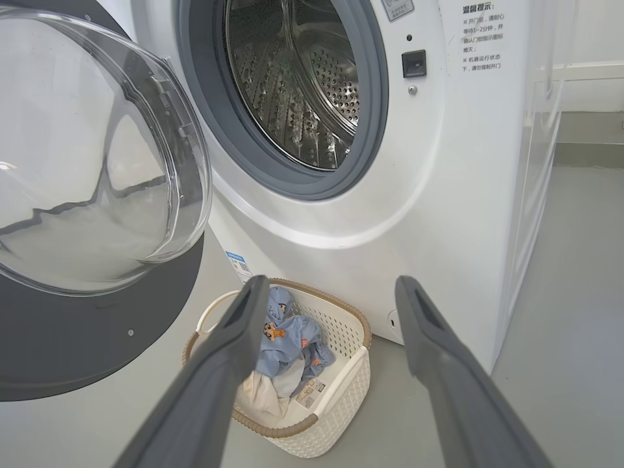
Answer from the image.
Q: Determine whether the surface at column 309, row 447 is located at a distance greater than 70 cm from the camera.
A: No.
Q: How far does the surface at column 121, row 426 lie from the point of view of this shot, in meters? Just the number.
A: 0.572
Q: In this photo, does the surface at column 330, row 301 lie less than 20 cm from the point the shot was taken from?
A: No.
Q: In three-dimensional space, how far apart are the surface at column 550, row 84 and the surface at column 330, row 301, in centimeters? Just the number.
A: 39.8
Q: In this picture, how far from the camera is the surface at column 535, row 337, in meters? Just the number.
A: 0.497
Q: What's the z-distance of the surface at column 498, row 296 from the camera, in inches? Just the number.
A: 13.8
